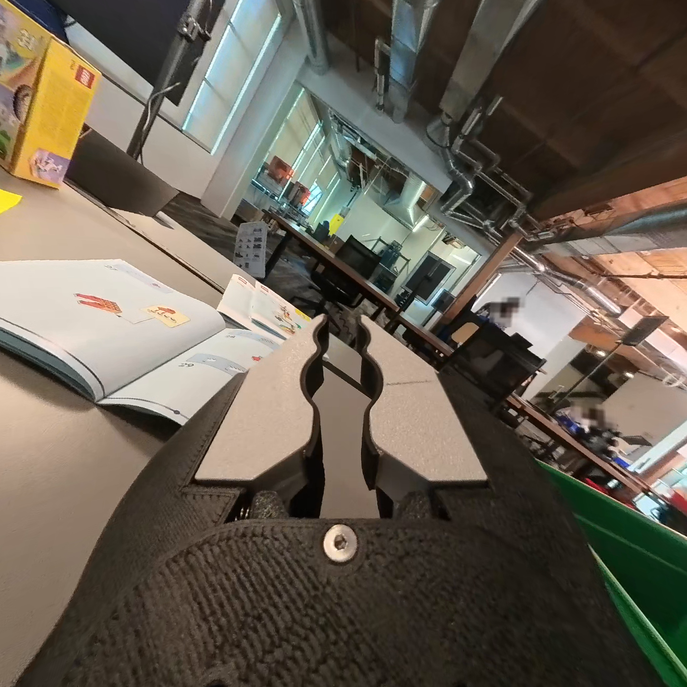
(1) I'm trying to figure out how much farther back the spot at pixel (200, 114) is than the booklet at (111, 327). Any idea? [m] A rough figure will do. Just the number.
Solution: 3.7
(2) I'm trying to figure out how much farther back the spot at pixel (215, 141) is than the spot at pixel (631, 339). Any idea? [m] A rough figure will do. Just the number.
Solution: 2.0
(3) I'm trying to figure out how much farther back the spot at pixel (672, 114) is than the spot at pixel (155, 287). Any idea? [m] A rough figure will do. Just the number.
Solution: 2.2
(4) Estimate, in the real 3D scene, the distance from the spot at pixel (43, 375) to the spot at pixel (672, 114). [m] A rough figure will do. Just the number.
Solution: 4.3
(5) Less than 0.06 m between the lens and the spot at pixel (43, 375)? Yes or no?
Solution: no
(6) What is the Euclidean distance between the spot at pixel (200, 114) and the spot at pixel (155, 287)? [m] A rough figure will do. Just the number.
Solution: 5.0
